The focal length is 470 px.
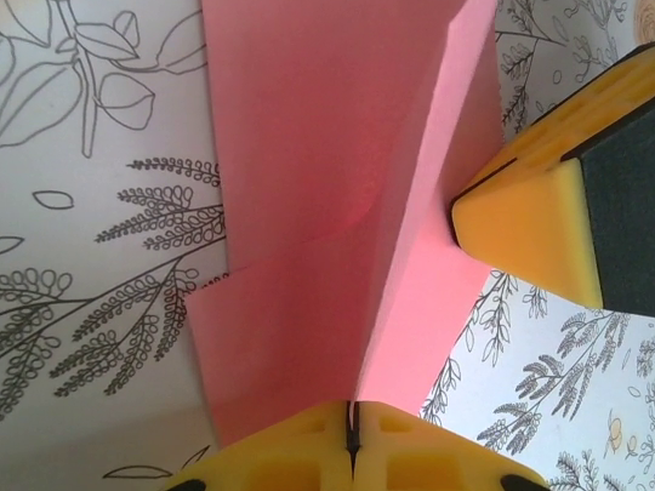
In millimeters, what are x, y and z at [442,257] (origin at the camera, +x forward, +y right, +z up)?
(126, 31, -3)

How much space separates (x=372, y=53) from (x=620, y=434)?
192mm

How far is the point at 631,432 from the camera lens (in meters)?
0.202

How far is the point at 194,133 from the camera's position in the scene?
0.089 meters

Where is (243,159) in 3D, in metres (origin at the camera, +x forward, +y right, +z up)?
(0.093, -0.016, 0.017)

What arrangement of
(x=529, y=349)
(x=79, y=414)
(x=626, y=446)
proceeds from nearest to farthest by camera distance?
(x=79, y=414), (x=529, y=349), (x=626, y=446)

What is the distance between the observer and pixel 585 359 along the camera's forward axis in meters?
0.176

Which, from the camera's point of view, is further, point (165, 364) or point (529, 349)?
point (529, 349)

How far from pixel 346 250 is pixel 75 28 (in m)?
0.063

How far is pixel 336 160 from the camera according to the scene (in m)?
0.102

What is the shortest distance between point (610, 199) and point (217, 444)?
0.092 m

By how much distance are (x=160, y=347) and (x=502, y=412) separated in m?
0.110

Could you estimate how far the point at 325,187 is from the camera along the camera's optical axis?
0.101 m

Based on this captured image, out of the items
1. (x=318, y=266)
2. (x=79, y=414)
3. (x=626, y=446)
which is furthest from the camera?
(x=626, y=446)

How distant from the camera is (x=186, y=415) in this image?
0.291 ft

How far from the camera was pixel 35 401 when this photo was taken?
0.075 meters

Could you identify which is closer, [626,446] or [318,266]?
[318,266]

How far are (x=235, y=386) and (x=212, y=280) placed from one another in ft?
0.069

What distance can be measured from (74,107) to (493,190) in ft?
0.287

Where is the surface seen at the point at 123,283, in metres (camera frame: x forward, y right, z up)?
(0.082, -0.035, -0.006)

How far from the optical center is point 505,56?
144 mm

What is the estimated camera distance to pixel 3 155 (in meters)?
0.072
